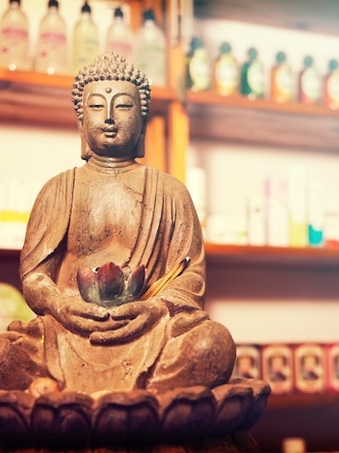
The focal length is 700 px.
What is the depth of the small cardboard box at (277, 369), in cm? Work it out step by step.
Edges: (277, 345), (278, 394)
Actual size: about 14.2 cm
Size in the image = sqrt((278 - 277)^2 + (394 - 345)^2) = 49 px
Distance = focal length * actual size / size in the image = 700 * 14.2 / 49 = 202.9 cm
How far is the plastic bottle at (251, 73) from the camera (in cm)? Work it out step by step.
Edges: (253, 47), (252, 98)
Actual size: about 15.8 cm
Size in the image = sqrt((253 - 252)^2 + (98 - 47)^2) = 51 px
Distance = focal length * actual size / size in the image = 700 * 15.8 / 51 = 216.9 cm
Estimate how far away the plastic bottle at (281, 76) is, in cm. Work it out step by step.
Edges: (280, 50), (282, 103)
Actual size: about 16.3 cm
Size in the image = sqrt((282 - 280)^2 + (103 - 50)^2) = 53 px
Distance = focal length * actual size / size in the image = 700 * 16.3 / 53 = 215.3 cm
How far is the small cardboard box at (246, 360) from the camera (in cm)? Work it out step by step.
Edges: (246, 345), (246, 377)
Actual size: about 9.4 cm
Size in the image = 377 - 345 = 32 px
Distance = focal length * actual size / size in the image = 700 * 9.4 / 32 = 205.6 cm
